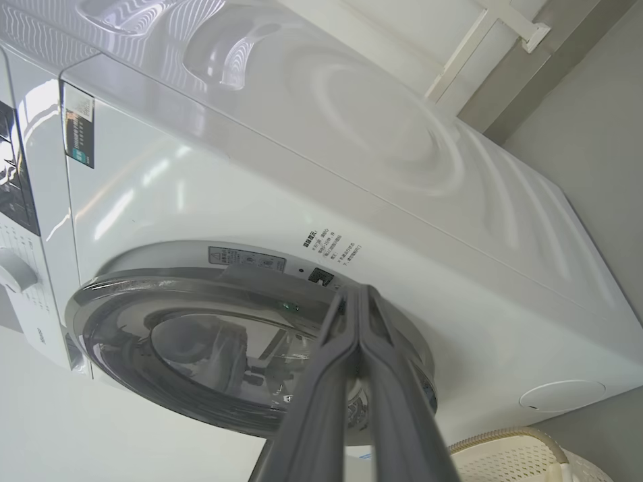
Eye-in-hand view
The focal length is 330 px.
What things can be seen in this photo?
A white front-loading washing machine with a round door, part of a woven-looking basket, and dark gripper fingers are in view.
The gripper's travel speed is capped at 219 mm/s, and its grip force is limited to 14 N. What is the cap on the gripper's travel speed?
The gripper's travel speed is capped at 219 mm/s.
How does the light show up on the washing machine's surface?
It makes bright, glossy reflections on the white casing.
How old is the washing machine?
Can't tell from the photo.
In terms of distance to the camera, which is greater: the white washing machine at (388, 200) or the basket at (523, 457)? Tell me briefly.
Looks like the basket.
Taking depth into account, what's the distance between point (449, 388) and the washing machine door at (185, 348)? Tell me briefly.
Around 14 inches.
